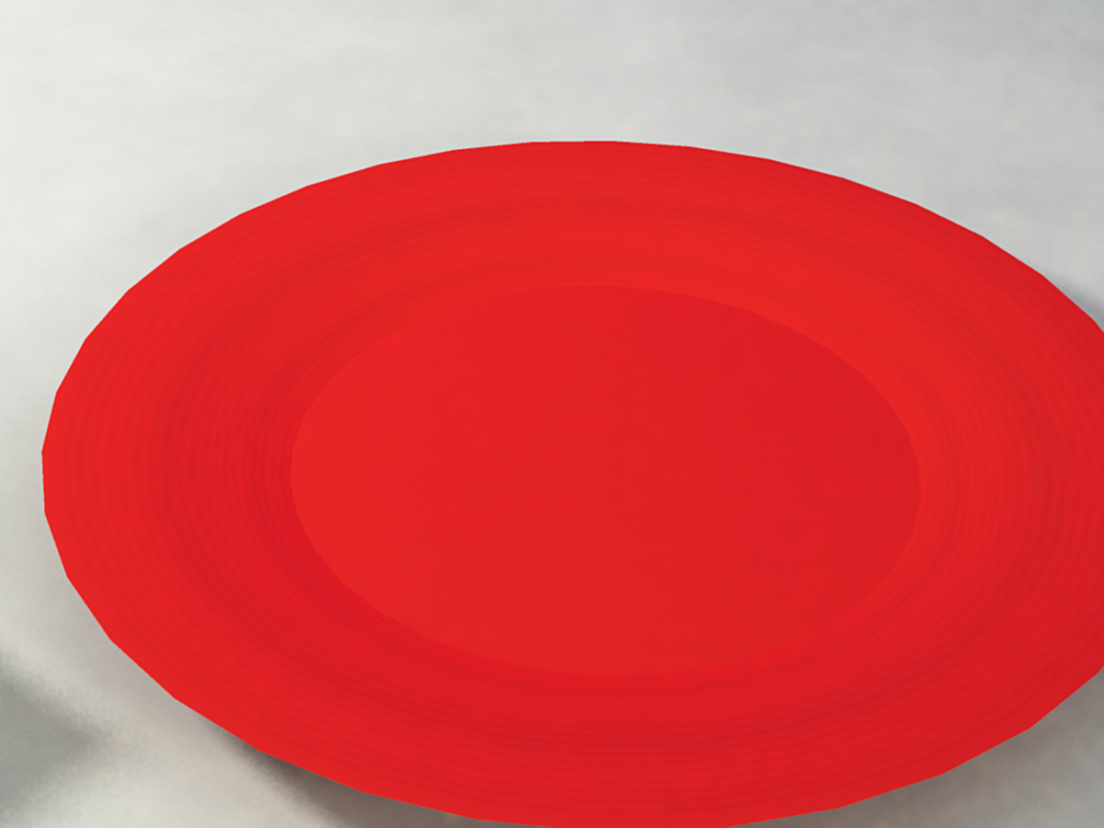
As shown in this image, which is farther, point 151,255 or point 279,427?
point 151,255

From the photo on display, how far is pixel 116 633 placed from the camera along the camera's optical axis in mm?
381

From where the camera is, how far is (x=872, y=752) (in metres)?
0.36

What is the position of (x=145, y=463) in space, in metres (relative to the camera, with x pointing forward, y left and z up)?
(0.429, 0.087, -0.011)

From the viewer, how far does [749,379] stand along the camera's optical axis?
472 millimetres

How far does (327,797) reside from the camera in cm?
37.1

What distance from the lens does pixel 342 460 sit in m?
0.45

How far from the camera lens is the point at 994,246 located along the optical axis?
497 mm

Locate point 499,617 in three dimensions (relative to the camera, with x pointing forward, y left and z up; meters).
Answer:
(0.405, 0.011, -0.041)

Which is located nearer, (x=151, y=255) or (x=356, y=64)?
(x=151, y=255)

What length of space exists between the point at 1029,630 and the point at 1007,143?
0.733ft

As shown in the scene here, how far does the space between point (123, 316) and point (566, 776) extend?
0.569ft

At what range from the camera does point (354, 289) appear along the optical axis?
1.614 feet

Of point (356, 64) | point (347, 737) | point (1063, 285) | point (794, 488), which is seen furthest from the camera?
point (356, 64)

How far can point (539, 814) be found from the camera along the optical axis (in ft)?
1.13

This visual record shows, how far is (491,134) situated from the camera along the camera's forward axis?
1.883 ft

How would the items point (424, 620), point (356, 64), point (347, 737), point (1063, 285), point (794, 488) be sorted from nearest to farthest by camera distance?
point (347, 737)
point (424, 620)
point (794, 488)
point (1063, 285)
point (356, 64)

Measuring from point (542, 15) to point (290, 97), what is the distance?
0.307ft

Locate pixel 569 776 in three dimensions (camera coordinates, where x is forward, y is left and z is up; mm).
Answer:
(356, -3, -64)

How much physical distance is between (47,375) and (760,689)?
0.638 feet

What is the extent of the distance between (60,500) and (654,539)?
12.4cm

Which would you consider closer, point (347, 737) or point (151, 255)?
point (347, 737)

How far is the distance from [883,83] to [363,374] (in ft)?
0.70
